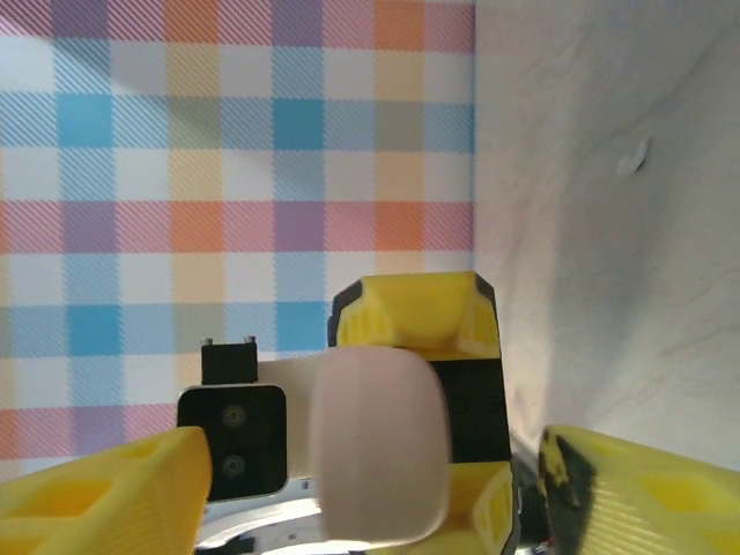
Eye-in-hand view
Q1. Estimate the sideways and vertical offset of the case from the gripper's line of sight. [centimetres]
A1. 0.1 cm to the right, 1.1 cm up

